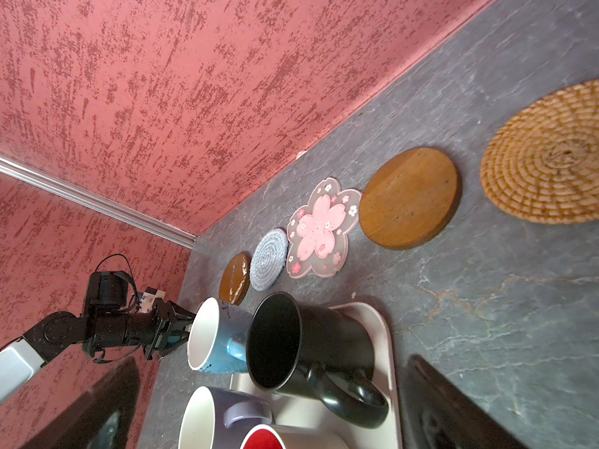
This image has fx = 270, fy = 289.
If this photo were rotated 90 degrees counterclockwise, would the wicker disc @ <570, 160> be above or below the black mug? above
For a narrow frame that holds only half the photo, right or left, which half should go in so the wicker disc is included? right
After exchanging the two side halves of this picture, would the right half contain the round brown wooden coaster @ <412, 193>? no
